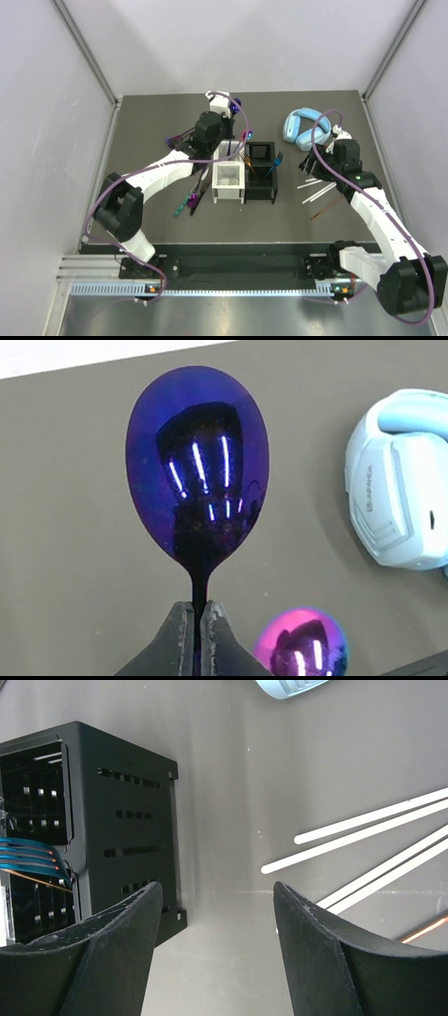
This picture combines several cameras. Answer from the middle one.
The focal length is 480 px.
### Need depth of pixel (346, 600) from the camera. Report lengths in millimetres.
396 millimetres

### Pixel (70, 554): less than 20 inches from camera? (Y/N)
Y

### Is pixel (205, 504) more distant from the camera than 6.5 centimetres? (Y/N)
Y

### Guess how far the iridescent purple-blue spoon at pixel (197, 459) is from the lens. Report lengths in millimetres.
125 millimetres

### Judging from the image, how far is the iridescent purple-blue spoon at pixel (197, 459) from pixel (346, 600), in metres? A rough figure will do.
0.30 metres

